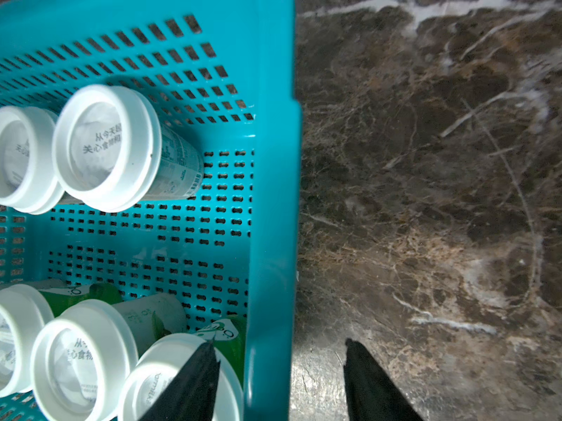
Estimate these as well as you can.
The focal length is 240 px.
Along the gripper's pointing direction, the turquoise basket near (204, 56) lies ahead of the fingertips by 8.2 cm.
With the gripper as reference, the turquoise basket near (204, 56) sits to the left.
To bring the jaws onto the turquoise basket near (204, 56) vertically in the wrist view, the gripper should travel 10.2 cm up.
